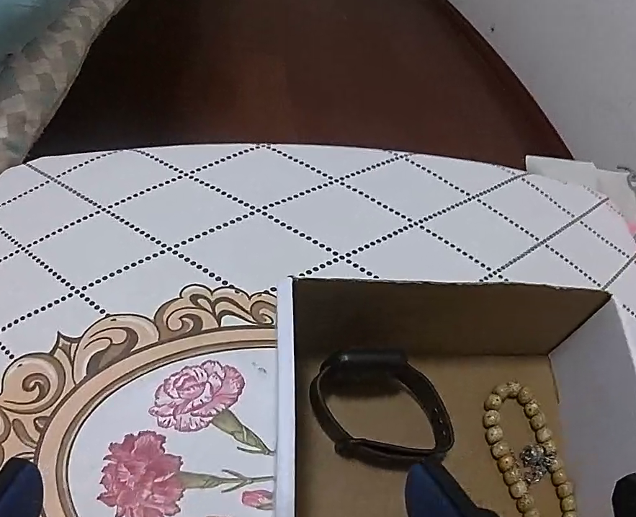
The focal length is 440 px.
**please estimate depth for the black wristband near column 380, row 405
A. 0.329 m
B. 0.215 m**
B. 0.215 m

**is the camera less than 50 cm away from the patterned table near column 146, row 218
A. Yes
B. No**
A. Yes

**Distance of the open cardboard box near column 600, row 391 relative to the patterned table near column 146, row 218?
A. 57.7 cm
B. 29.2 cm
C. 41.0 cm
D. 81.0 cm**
B. 29.2 cm

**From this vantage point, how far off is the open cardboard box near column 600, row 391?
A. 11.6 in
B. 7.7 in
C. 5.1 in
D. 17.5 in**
B. 7.7 in

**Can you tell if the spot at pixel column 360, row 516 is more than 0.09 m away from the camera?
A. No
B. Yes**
B. Yes

